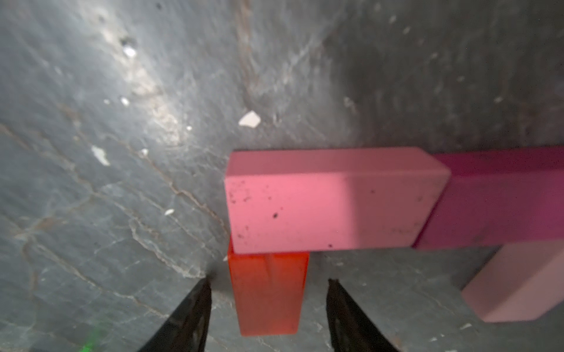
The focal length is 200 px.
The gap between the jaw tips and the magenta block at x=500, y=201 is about 8.9 cm.
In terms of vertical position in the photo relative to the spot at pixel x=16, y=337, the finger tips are further up.
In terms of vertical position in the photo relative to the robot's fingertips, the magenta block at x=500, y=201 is further up.
